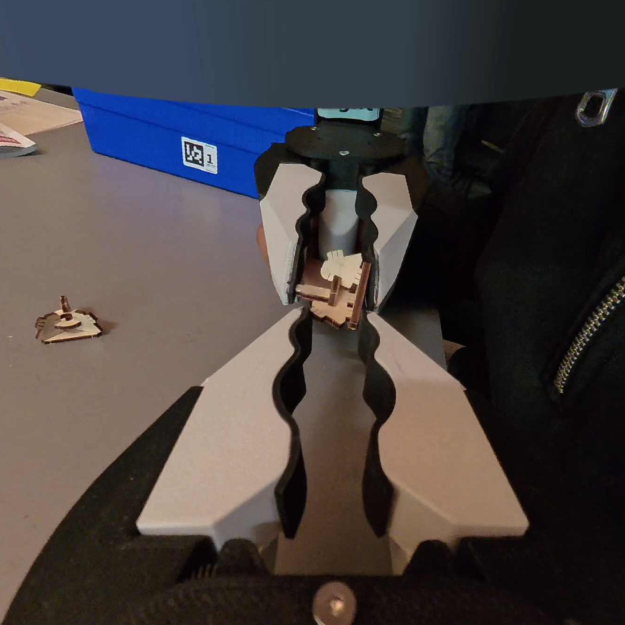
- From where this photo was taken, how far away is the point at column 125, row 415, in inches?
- 8.0 in
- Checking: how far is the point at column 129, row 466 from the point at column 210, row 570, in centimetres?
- 2.7 cm
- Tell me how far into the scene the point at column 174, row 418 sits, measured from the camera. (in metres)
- 0.086 m
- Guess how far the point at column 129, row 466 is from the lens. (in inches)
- 2.9 in
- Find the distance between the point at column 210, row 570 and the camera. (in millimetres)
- 60 mm
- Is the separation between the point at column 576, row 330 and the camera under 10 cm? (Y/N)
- N
